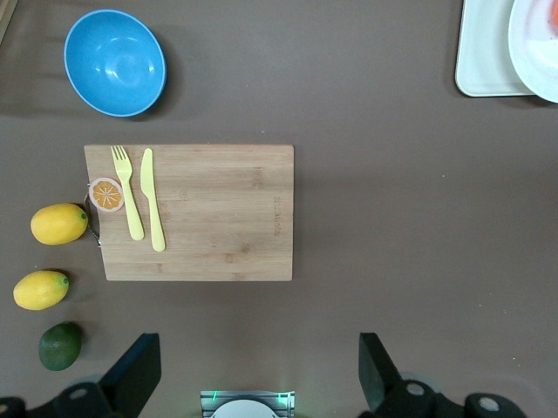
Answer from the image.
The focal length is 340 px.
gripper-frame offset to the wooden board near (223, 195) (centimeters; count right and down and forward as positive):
[-8.5, -5.6, 39.5]
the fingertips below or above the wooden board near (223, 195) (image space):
below
